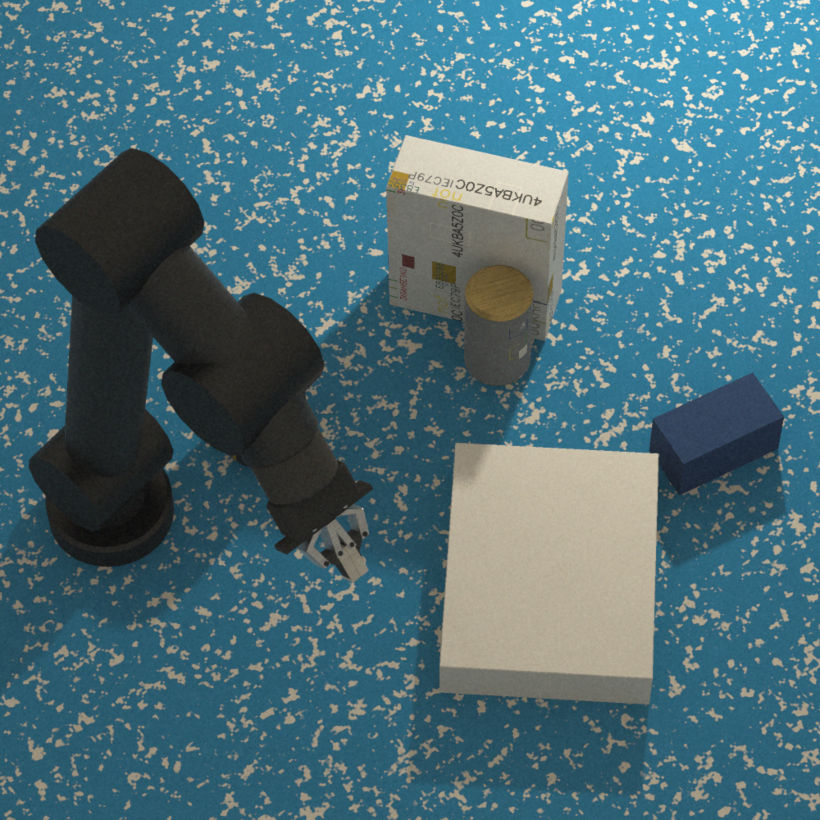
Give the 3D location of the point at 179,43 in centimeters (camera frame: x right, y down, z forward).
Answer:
(-24.8, -39.4, 311.5)

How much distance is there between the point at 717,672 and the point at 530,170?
0.508 meters

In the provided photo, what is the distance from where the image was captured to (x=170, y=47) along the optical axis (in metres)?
3.112

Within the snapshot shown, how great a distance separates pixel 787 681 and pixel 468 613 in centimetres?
30.5

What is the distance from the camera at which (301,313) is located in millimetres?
2925

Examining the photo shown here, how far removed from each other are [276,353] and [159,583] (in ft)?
1.534

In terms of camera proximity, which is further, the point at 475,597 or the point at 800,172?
the point at 800,172

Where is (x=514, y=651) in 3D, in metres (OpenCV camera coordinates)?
(0.096, 0.221, 2.657)

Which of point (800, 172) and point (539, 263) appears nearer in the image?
point (539, 263)

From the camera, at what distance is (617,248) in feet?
9.726

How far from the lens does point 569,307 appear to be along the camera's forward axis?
2.926 meters

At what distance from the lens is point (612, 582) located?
269.5 centimetres

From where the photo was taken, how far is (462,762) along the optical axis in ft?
8.715

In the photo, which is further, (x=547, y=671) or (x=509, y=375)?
(x=509, y=375)

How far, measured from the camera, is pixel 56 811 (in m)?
2.634

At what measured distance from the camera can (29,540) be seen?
278.6cm

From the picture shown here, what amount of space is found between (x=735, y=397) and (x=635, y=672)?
0.314 meters
